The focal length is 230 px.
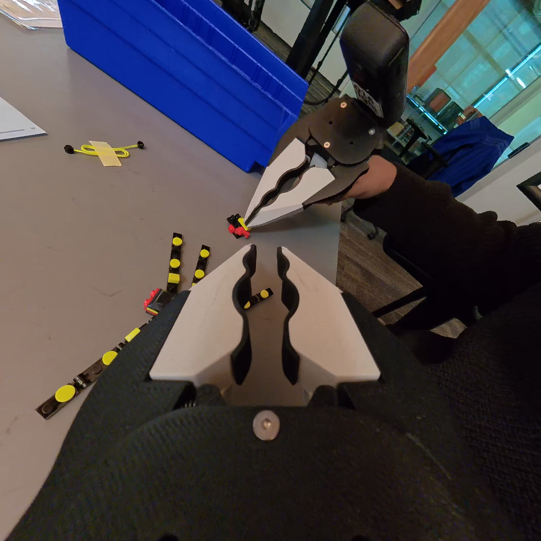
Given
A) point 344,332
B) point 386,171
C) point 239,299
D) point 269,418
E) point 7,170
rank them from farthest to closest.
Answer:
point 386,171 → point 7,170 → point 239,299 → point 344,332 → point 269,418

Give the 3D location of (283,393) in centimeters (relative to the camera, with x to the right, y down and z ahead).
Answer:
(1.1, 10.3, 19.0)

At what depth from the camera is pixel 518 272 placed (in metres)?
0.29

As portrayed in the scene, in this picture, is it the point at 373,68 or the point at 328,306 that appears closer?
the point at 328,306

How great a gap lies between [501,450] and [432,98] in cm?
633.9

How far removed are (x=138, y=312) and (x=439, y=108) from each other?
6.41 m

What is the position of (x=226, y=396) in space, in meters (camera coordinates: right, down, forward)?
(-0.031, 0.089, 0.161)

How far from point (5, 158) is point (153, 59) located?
7.65 inches

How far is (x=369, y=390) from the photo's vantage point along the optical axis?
0.06 meters

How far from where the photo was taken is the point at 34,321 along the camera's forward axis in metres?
0.14

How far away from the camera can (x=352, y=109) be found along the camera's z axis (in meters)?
0.22

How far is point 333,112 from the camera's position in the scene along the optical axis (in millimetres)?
225

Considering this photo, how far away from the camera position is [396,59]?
143mm

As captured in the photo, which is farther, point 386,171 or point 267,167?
point 386,171

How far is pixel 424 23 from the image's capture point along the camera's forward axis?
3513mm

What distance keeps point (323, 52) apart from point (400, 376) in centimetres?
658.0

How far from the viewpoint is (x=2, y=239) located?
0.486 ft

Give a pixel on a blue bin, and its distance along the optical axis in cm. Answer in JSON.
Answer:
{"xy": [181, 73], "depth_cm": 26.6}
